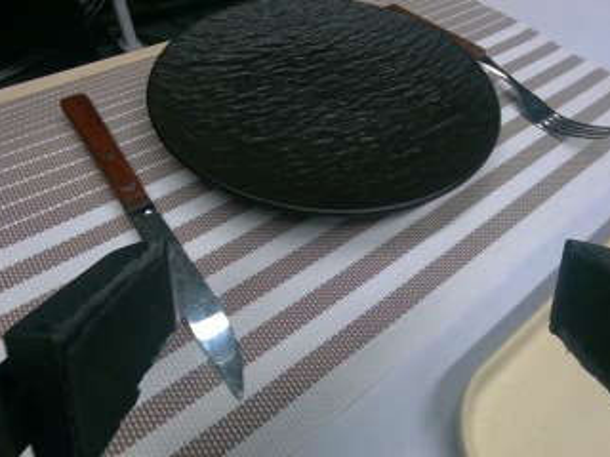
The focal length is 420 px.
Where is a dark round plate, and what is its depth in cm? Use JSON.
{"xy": [325, 107], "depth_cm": 25.7}
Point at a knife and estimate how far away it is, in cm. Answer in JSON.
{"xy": [199, 305], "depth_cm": 18.0}
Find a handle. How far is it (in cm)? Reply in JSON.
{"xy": [86, 119], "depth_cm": 23.5}
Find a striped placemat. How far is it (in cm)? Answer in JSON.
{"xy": [342, 288], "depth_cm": 19.3}
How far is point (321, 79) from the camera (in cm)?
27.4
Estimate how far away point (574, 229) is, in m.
0.227
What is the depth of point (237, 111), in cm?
24.5
